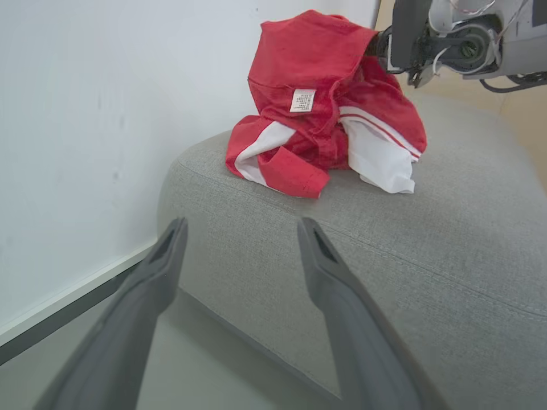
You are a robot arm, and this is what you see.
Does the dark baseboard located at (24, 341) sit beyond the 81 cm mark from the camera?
No
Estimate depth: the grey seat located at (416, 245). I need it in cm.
~29.3 cm
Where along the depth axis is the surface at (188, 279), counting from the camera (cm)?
~43.2 cm
